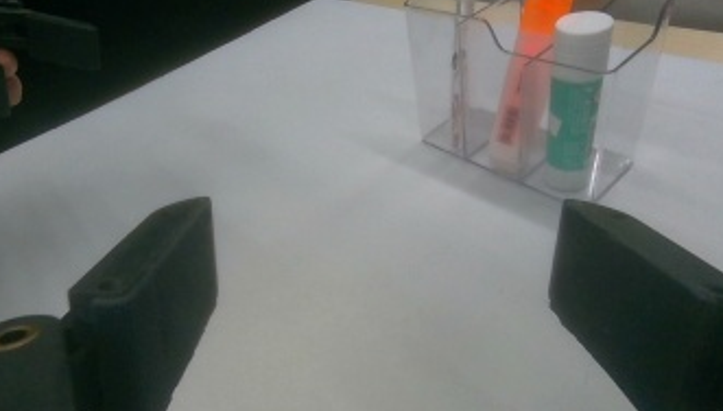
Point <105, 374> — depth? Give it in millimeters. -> 63 mm or so.
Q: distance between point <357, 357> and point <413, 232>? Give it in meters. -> It comes to 0.085 m.
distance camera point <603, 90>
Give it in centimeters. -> Depth: 22.4 cm.
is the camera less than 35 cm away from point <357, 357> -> Yep
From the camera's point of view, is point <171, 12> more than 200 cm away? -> Nope
